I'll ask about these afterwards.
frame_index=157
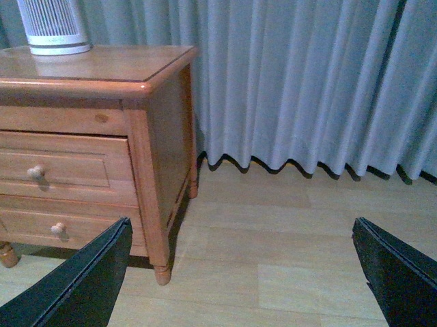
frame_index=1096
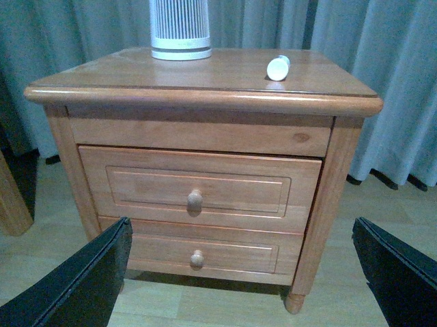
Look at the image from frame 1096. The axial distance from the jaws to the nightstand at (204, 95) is 11 inches.
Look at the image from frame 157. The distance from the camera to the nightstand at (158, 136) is 19 inches.
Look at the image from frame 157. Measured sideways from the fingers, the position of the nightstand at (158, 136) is 5 inches to the left.
